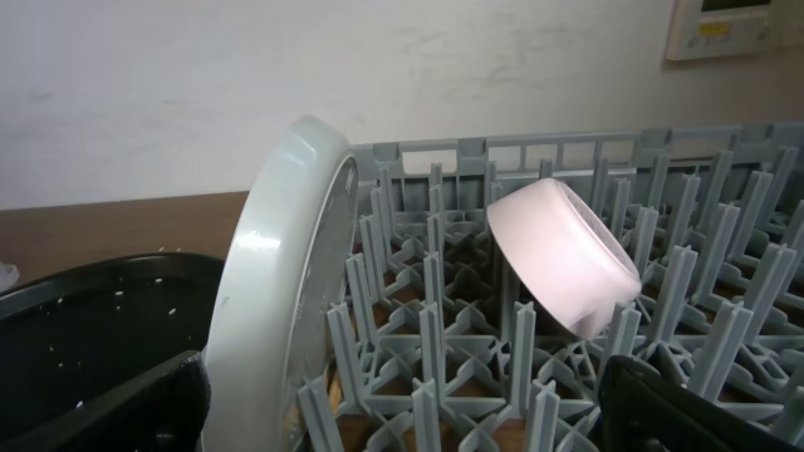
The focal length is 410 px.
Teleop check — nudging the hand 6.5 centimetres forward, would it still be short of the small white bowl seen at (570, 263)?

Yes.

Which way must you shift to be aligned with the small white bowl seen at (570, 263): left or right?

Confirmed: right.

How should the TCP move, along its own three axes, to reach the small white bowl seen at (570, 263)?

Go 10.7 centimetres to the right, 5.7 centimetres down and 15.1 centimetres forward.

